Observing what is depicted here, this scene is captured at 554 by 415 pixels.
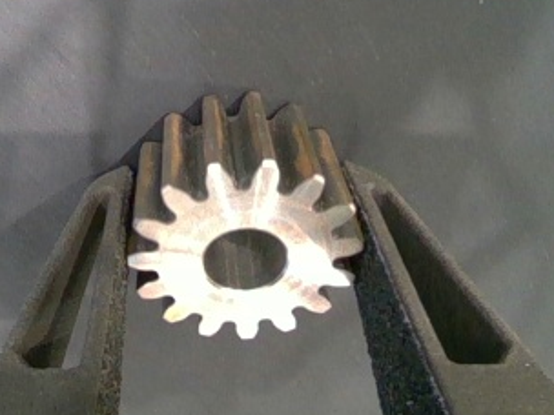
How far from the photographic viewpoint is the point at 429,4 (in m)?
0.109

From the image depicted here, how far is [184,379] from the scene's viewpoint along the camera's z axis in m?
0.159

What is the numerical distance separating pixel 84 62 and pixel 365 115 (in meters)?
0.055

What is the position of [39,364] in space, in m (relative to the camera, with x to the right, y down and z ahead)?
(-0.033, 0.022, 0.077)

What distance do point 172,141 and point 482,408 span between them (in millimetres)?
65

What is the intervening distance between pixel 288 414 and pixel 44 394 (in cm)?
11.6

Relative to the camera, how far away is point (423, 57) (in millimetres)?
115

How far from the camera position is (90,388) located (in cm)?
7.0

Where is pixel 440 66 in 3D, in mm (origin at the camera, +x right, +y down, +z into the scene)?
(30, -26, 117)

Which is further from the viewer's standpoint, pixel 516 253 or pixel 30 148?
pixel 516 253

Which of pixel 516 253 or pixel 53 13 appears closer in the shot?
pixel 53 13

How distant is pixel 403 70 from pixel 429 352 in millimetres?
57

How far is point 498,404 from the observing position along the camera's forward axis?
75 millimetres

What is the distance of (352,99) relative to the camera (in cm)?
11.8

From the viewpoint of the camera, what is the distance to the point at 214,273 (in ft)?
0.359

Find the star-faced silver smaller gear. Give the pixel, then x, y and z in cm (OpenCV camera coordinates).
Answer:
[241,246], at (-0.7, 0.7, 11.2)

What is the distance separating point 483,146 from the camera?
0.129m
